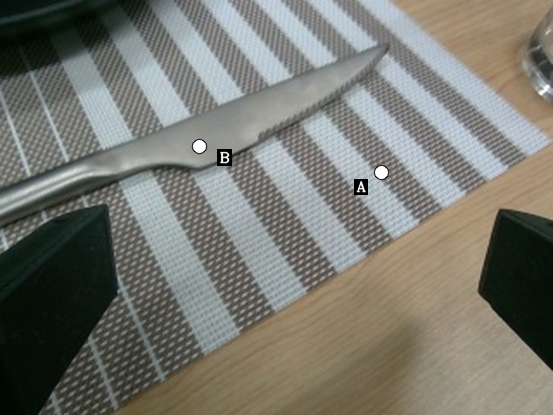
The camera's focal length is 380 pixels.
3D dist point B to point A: 64 mm
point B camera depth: 127 mm
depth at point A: 134 mm
